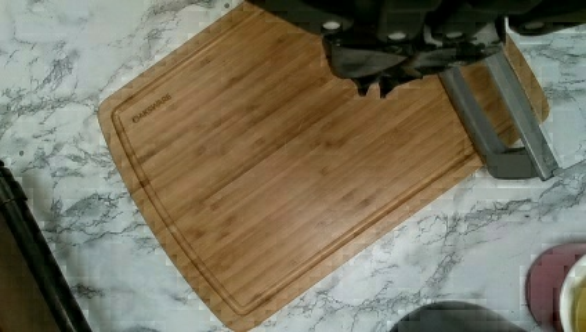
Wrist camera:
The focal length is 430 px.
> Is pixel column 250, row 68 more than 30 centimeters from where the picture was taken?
yes
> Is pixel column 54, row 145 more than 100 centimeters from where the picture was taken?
no
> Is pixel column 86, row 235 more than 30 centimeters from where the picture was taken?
yes
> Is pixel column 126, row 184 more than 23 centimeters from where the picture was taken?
yes
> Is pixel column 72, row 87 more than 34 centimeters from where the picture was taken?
yes
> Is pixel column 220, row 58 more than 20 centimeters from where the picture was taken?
yes
